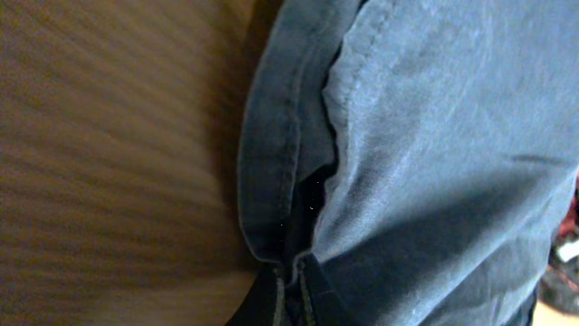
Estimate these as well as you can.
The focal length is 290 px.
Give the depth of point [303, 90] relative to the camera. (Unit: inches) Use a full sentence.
The z-distance from the camera to point [303, 90] is 3.4 inches.

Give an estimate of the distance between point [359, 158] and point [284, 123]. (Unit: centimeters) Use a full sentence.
Taking depth into account, point [359, 158] and point [284, 123] are 3.6 centimeters apart.

